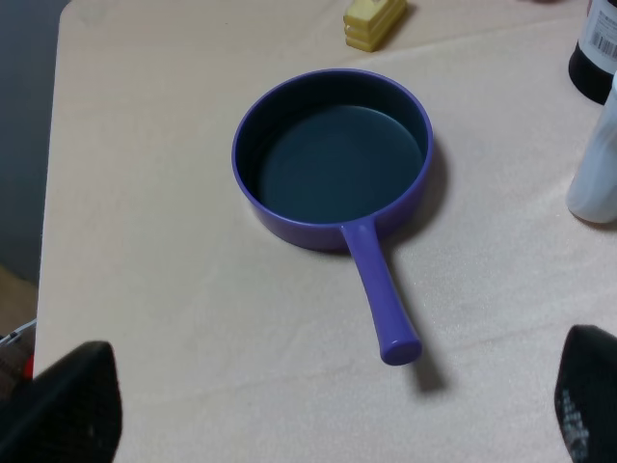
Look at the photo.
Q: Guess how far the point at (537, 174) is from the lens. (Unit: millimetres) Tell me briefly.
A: From the lens, the point at (537, 174) is about 425 mm away.
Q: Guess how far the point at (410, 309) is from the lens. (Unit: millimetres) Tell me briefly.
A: From the lens, the point at (410, 309) is about 384 mm away.
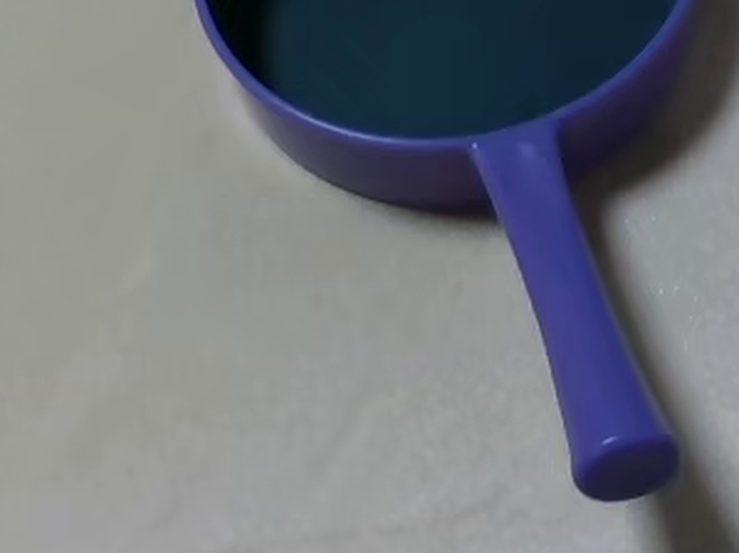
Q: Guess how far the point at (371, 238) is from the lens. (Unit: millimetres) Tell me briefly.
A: From the lens, the point at (371, 238) is about 413 mm away.
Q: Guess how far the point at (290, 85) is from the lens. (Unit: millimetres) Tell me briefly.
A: From the lens, the point at (290, 85) is about 437 mm away.
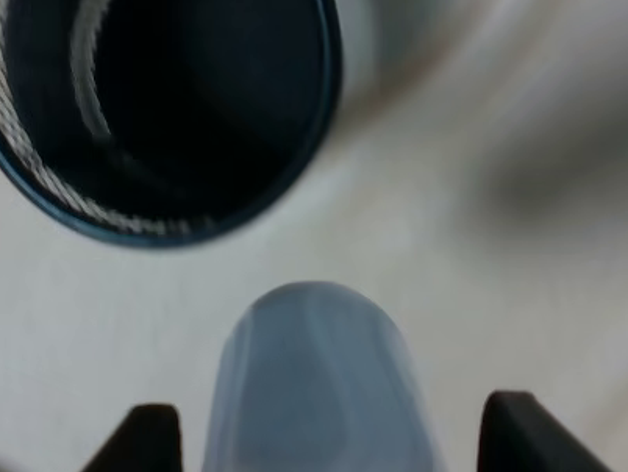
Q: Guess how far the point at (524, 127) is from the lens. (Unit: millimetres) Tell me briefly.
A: From the lens, the point at (524, 127) is about 313 mm away.
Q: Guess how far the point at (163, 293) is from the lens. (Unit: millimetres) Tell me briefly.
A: From the lens, the point at (163, 293) is about 328 mm away.
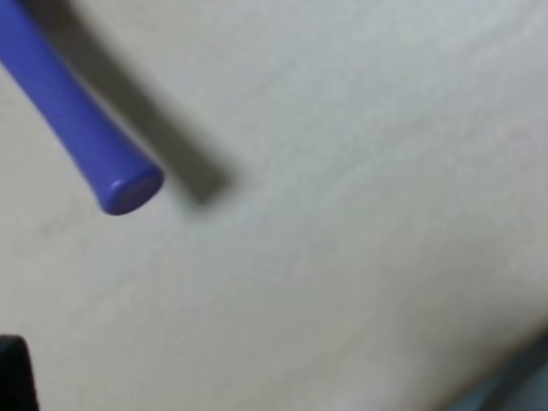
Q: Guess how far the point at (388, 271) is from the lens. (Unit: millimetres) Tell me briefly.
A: From the lens, the point at (388, 271) is about 313 mm away.
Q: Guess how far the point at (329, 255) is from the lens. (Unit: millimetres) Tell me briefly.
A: From the lens, the point at (329, 255) is about 315 mm away.
